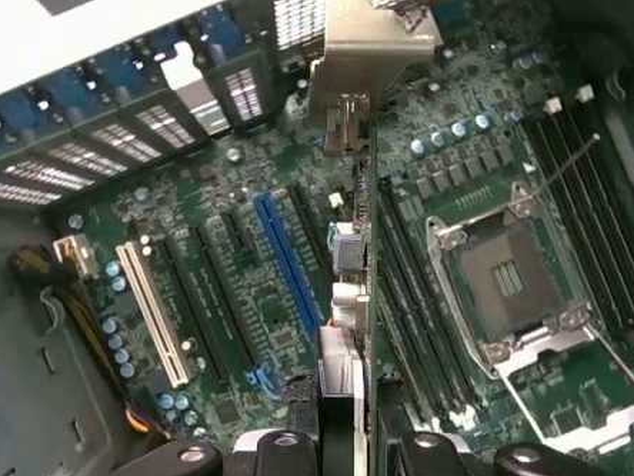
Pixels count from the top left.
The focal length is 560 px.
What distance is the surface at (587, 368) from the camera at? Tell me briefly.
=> I'd estimate 334 mm.
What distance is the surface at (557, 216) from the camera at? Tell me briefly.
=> I'd estimate 336 mm.
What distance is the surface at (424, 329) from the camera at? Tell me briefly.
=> I'd estimate 328 mm.
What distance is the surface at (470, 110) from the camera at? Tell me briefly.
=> I'd estimate 335 mm.
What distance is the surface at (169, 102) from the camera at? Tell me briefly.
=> I'd estimate 241 mm.
